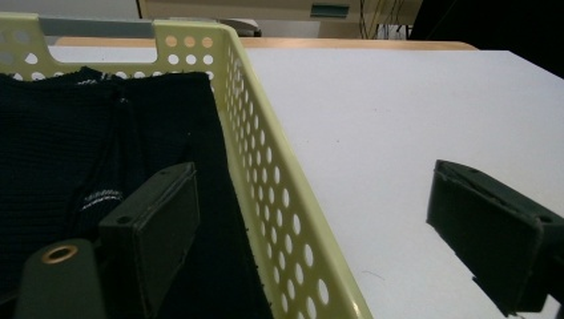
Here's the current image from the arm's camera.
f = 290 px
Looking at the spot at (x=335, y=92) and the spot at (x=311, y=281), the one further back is the spot at (x=335, y=92).
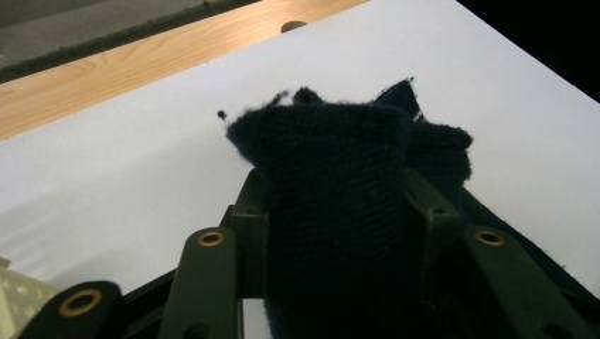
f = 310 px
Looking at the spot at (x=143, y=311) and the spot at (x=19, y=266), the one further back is the spot at (x=19, y=266).
